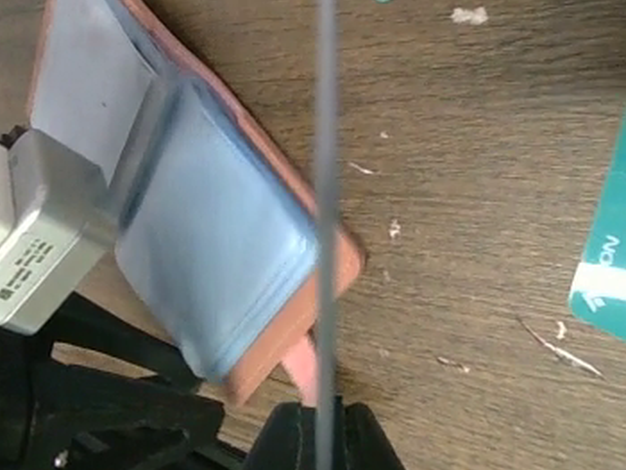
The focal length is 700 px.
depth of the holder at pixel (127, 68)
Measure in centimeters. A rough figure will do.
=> 23 cm
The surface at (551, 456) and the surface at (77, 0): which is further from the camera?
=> The surface at (77, 0)
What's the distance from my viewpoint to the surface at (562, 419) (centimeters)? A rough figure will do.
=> 17 cm
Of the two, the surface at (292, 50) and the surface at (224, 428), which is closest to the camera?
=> The surface at (292, 50)
